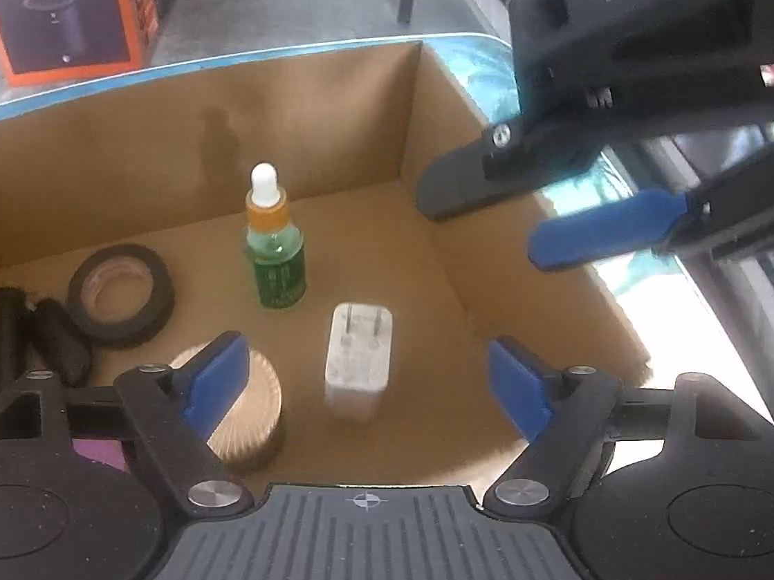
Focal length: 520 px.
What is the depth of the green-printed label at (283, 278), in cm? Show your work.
True size ≈ 2.8 cm
Edges: (257, 283), (305, 274)
Size in the image = √((305 − 257)² + (283 − 274)²) = 49 px
Distance from the camera = focal length × true size ÷ size in the image = 520 × 2.8 ÷ 49 = 29.7 cm
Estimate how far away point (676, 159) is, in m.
0.430
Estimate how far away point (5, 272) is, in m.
0.293
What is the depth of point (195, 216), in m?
0.334
